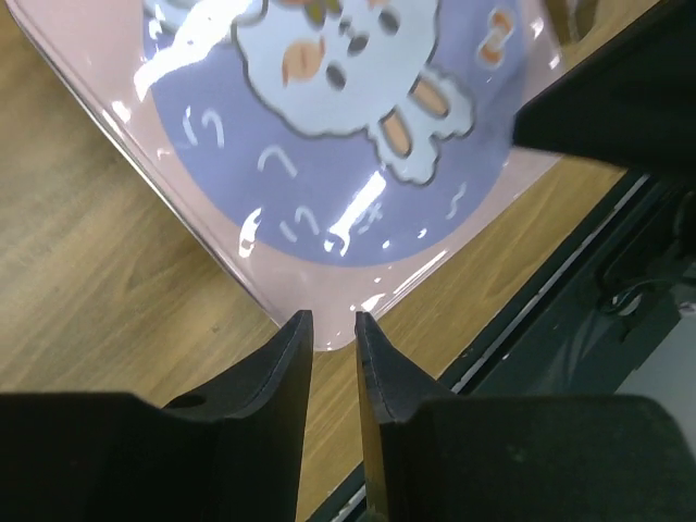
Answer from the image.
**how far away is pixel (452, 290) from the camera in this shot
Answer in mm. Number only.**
282

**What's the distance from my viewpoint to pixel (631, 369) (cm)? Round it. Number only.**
37

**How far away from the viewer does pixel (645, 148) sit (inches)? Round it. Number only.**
5

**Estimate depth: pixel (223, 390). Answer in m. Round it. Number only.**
0.08

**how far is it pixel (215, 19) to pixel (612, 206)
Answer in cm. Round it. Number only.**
31

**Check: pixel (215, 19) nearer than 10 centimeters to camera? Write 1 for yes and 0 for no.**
0

